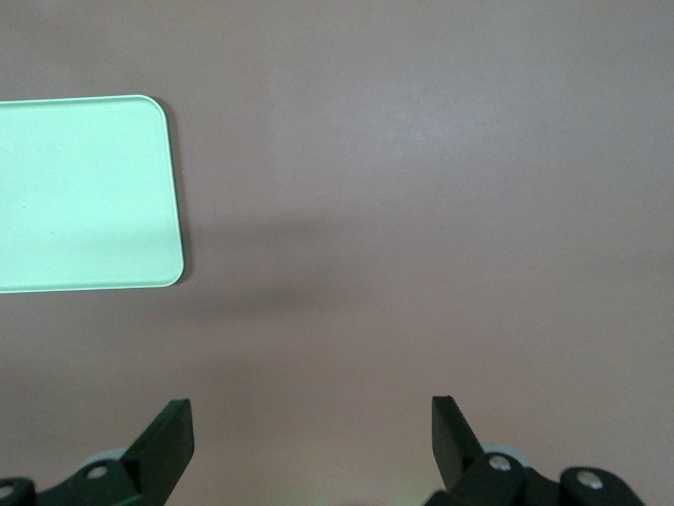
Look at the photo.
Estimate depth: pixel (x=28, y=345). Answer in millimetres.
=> 627 mm
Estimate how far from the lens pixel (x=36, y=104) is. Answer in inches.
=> 21.6 in
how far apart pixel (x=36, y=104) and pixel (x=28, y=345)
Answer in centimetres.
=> 36.0 cm
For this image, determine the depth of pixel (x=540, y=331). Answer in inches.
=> 23.8 in
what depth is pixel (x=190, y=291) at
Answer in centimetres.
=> 60.4 cm
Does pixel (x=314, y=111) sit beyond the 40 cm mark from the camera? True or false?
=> True
